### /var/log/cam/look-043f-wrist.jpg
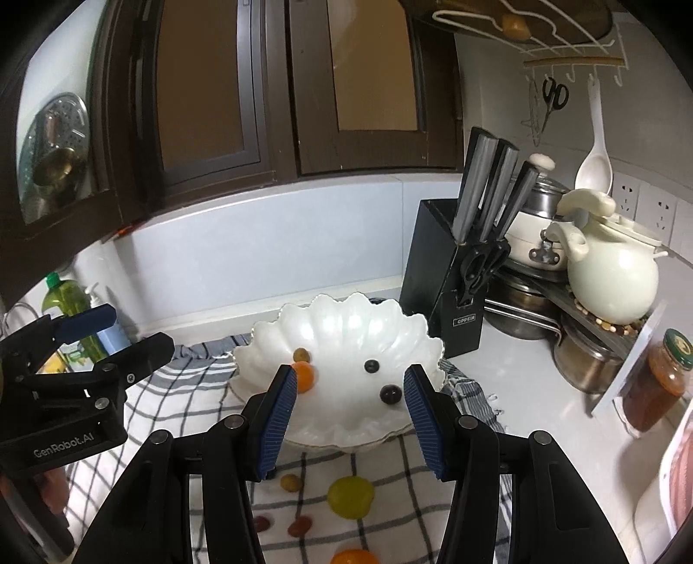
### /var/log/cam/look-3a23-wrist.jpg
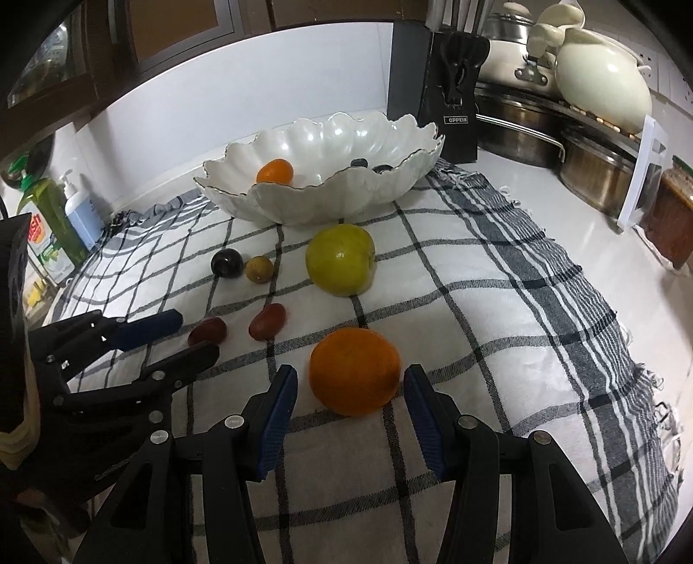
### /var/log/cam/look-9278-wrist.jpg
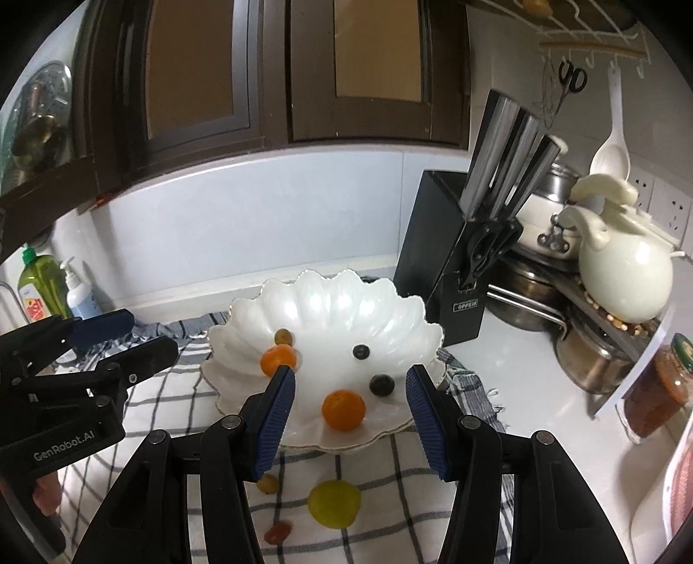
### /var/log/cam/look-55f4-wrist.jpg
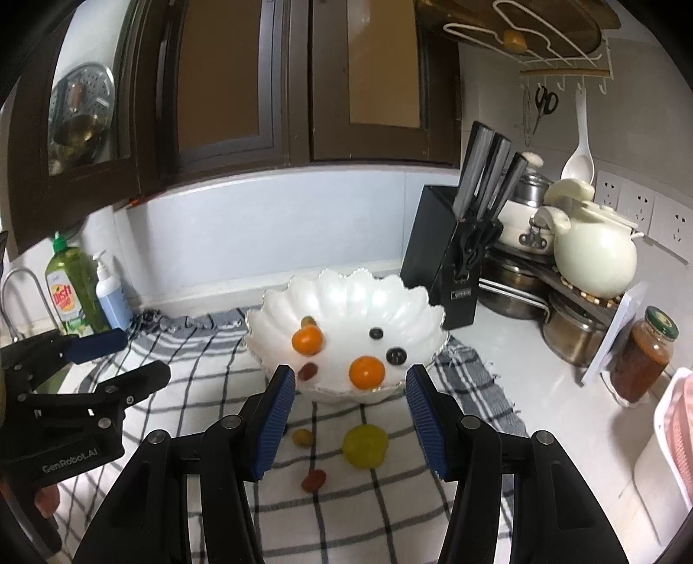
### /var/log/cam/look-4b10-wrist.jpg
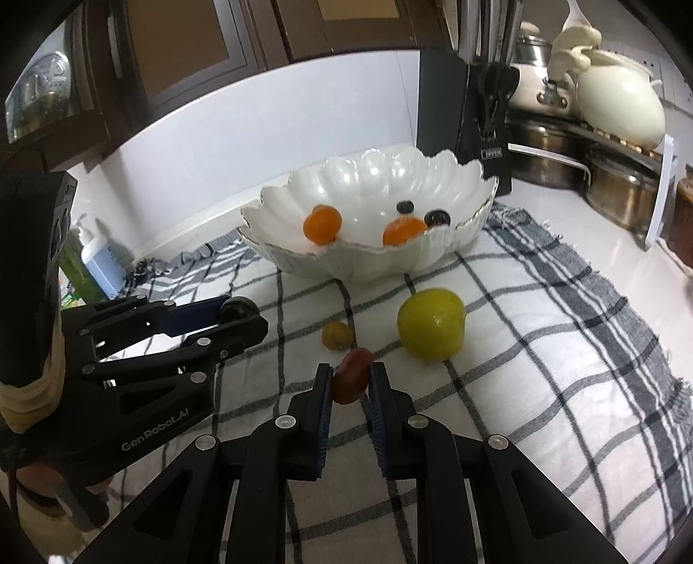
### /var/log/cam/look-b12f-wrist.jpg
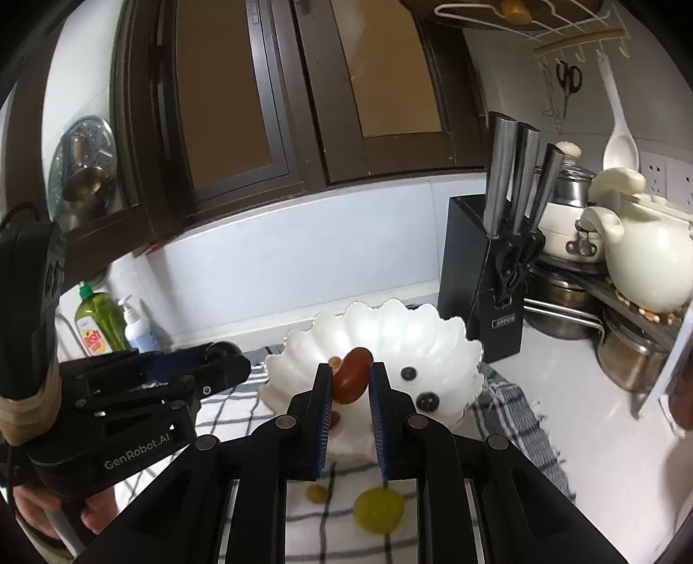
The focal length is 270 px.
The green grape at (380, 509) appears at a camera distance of 17.5 centimeters.
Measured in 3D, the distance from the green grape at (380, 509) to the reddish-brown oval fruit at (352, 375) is 15.7 centimeters.
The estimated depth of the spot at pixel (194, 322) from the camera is 48.2 centimeters.
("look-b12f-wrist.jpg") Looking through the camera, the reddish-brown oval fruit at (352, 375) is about 11.8 centimeters away.
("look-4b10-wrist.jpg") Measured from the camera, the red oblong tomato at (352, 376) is 11.8 centimeters away.
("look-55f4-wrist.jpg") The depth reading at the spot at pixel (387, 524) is 18.2 centimeters.
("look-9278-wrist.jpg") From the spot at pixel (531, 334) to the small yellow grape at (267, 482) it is 44.4 centimeters.
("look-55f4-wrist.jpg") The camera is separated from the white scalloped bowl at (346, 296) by 47.8 centimeters.
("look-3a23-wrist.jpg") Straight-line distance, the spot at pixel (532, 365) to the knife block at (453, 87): 33.4 centimeters.
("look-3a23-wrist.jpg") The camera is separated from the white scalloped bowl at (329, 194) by 18.9 centimeters.
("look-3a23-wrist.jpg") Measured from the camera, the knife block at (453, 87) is 24.6 centimeters away.
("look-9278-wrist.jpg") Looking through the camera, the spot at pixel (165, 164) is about 37.8 centimeters away.
